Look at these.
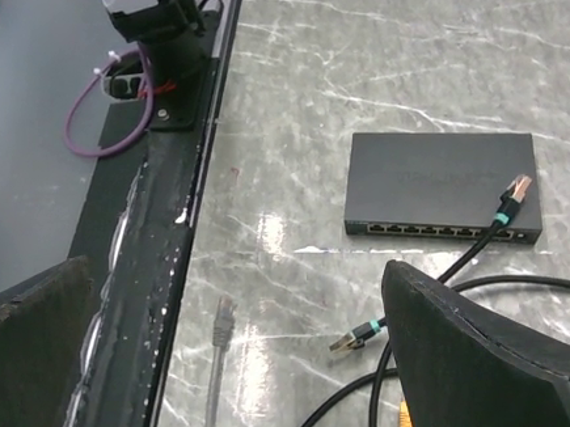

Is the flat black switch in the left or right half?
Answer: Right.
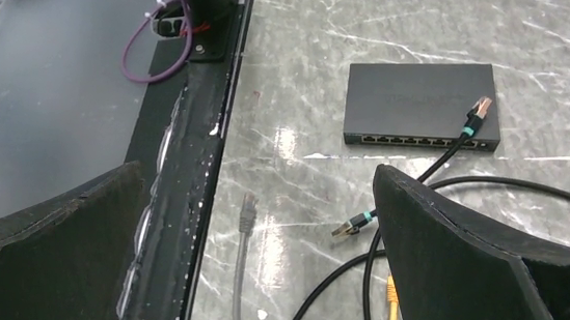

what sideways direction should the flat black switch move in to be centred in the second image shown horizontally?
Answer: Left.
